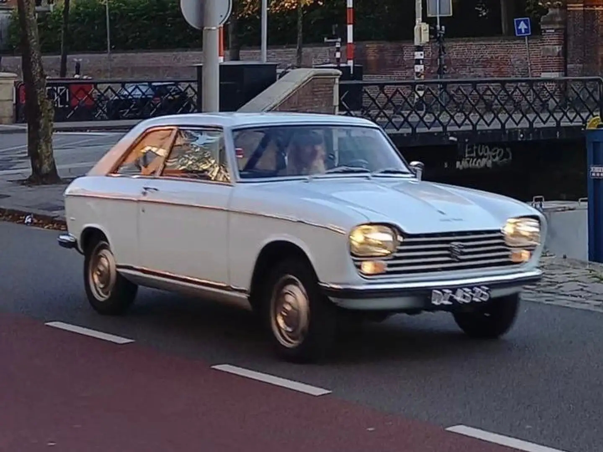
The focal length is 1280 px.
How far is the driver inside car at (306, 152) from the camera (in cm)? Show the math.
Opposite edges: (308, 131), (308, 175)
Actual size ~ 31.0 cm
Size in pixels = 175 - 131 = 44 px
Distance from the camera = focal length * actual size / size in pixels = 1280 * 31.0 / 44 = 901.8 cm
